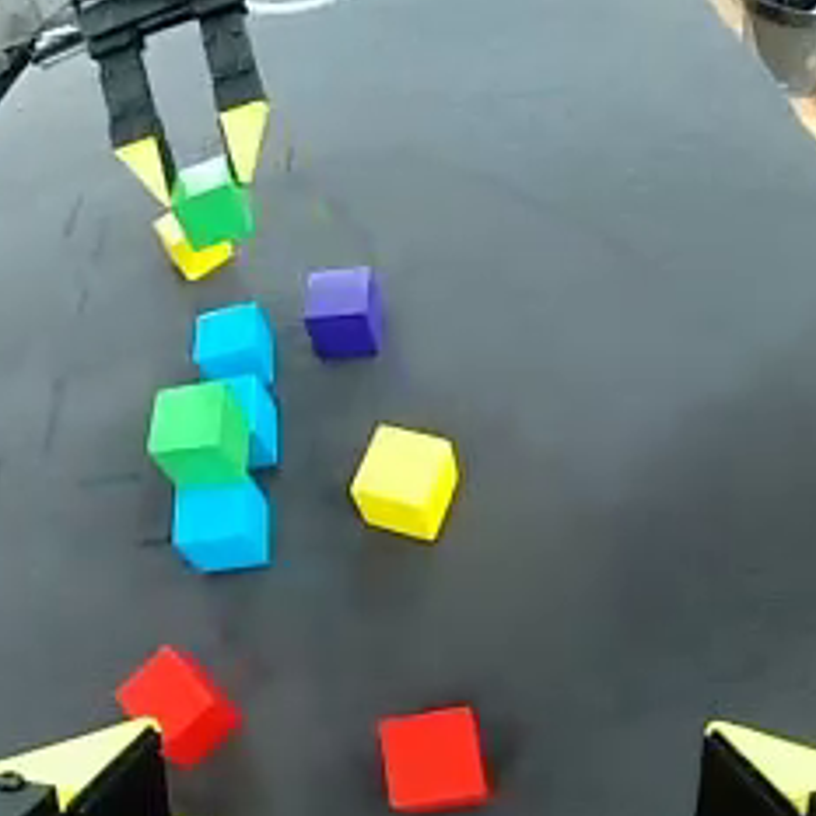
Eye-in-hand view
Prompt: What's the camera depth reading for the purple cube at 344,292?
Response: 33.2 cm.

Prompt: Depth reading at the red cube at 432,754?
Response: 22.5 cm.

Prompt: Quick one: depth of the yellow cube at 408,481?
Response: 27.7 cm.

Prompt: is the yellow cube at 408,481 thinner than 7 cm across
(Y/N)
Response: Y.

